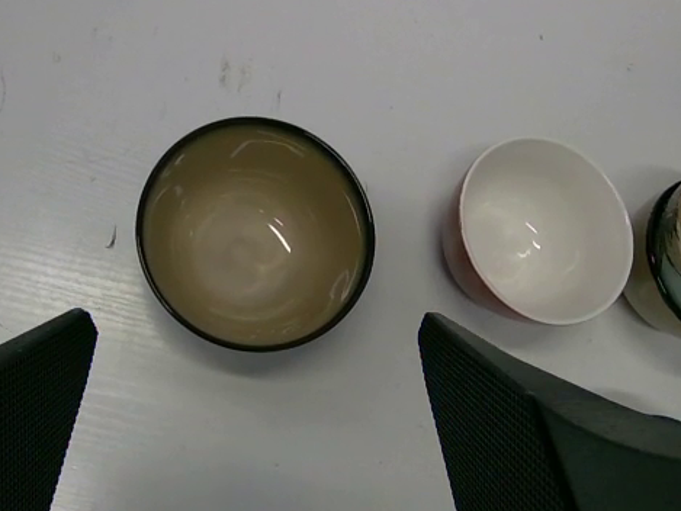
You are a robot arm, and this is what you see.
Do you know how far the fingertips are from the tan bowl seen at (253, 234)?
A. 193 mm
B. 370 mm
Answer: A.
